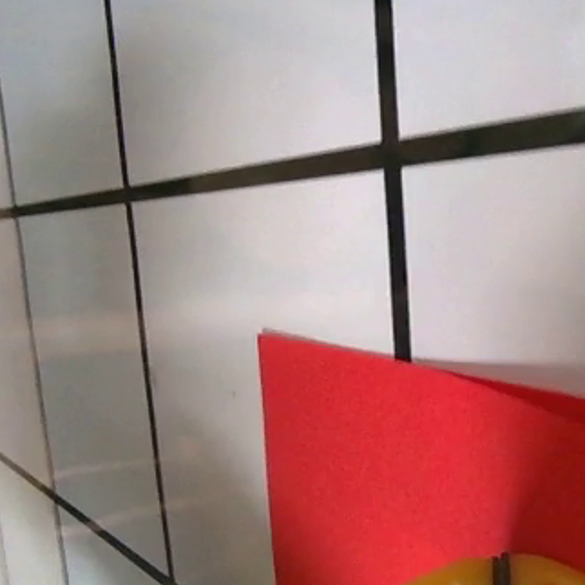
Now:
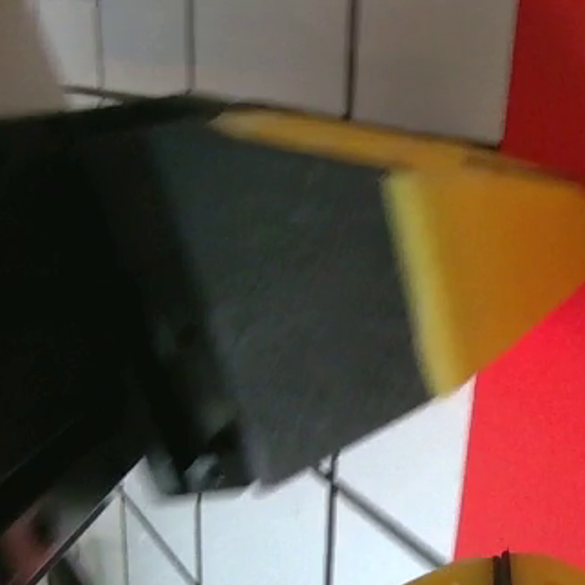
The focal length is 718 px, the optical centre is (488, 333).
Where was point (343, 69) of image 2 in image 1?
[160, 529]
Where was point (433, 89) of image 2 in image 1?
out of view
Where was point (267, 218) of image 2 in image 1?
out of view
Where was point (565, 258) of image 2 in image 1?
out of view
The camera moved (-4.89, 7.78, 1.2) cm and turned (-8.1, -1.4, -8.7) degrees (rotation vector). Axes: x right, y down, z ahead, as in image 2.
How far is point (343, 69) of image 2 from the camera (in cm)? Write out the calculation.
In image 1: (160, 529)
Lens distortion: small
With the camera's turn undone = (160, 529) rotated by (8.1, 1.4, 8.7) degrees = (171, 374)
Shift in y = 374 - 69 = 305 px
Pixels from centre = 374 - 333 = 41 px
Depth = (focal length * move down - pixels from centre * move ahead) / shift = (718 * 7.78 - 41 * 1.2) / 305 = (5586.04 - 49.2) / 305 = 5536.84 / 305 = 18.2 cm
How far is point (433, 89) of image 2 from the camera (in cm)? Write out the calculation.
In image 1: out of view, so can't triangulate
Depth by eye ~ 15.6 cm
